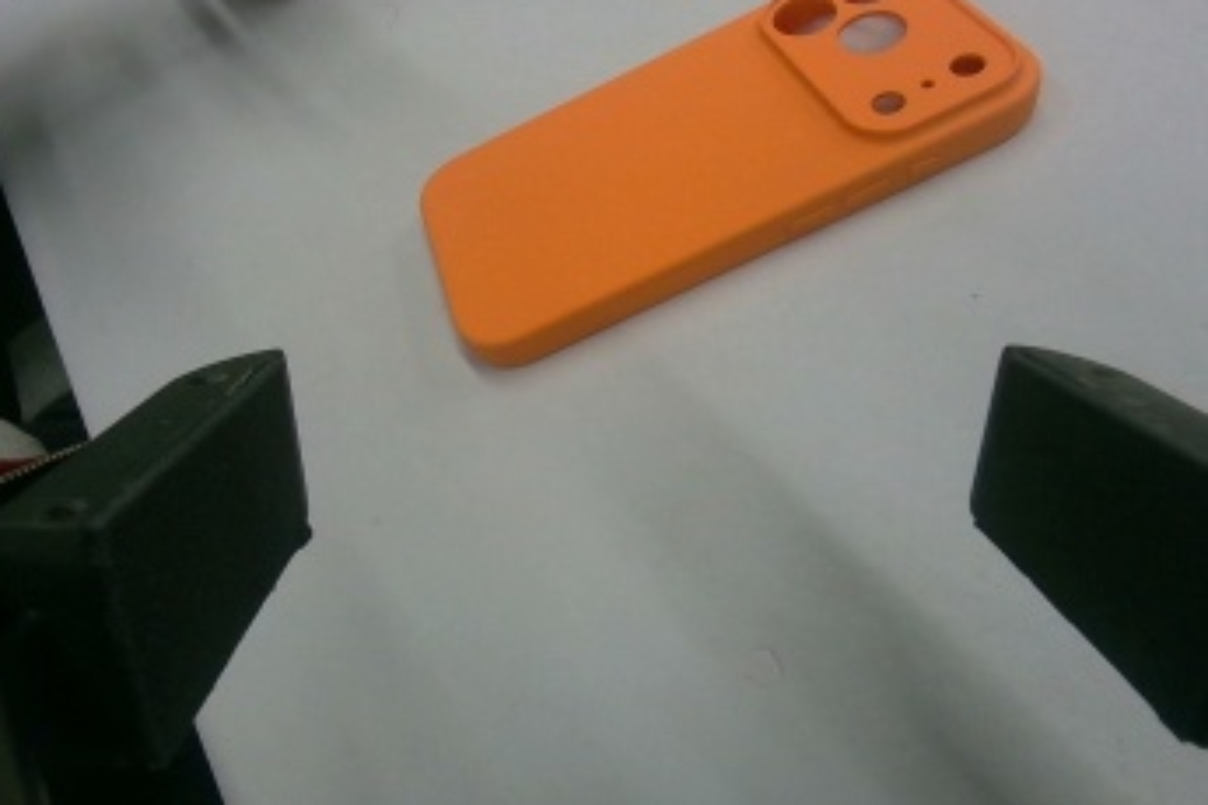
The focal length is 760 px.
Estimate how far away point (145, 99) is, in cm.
32.7
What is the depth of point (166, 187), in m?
0.286
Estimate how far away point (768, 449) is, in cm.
15.9
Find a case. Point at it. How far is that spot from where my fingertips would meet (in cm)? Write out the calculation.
Where the fingertips would meet: at (643, 443), depth ≈ 11.2 cm
Case: at (719, 152), depth ≈ 19.1 cm
Ahead = object depth - fingertip depth = 19.1 - 11.2 = 7.9 cm
Right of the fingertips ≈ 2.5 cm
Down from the fingertips ≈ -6.8 cm
Straight-line distance = √(ahead² + right² + down²) = √(7.9² + 2.5² + (-6.8)²) = 10.7 cm
